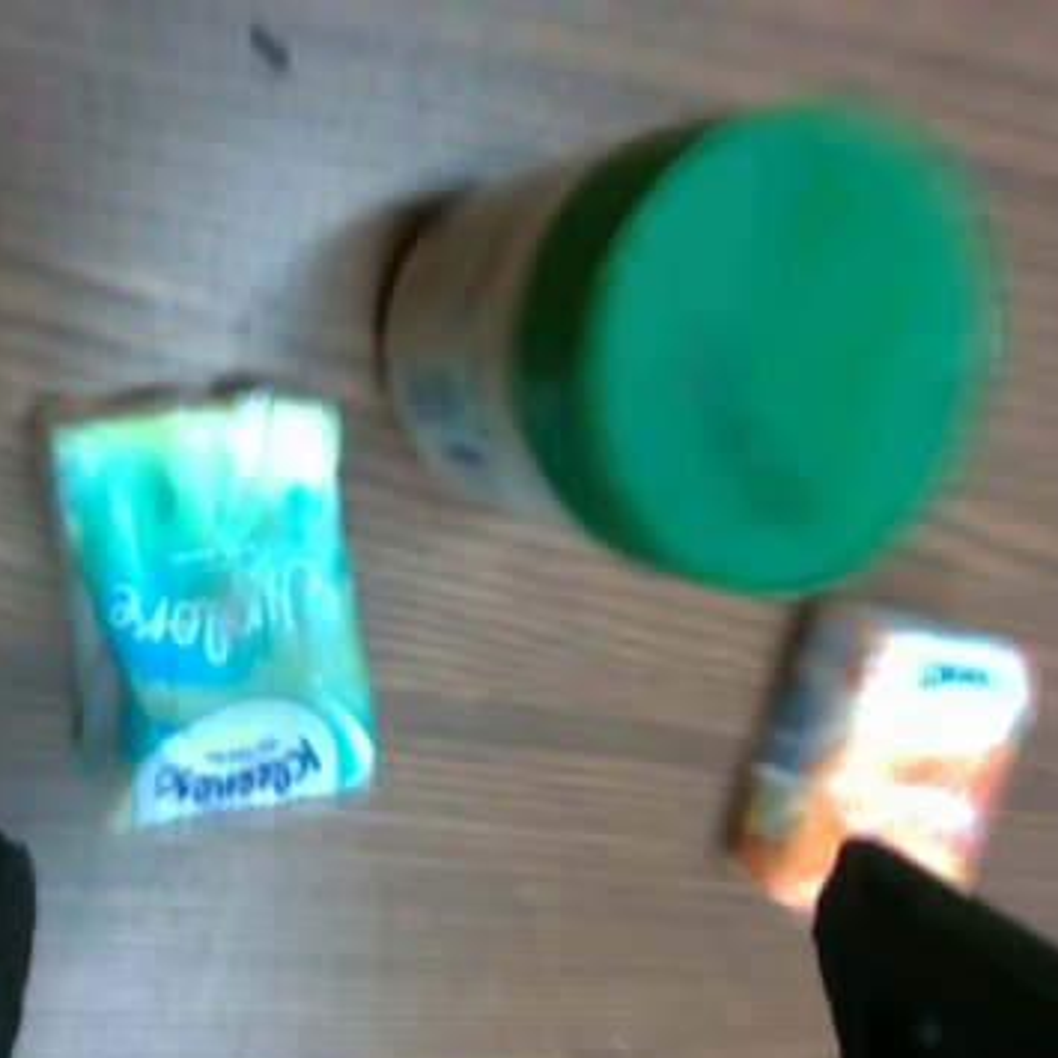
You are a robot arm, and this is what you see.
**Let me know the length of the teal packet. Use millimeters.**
~73 mm

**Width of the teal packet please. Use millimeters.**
~47 mm

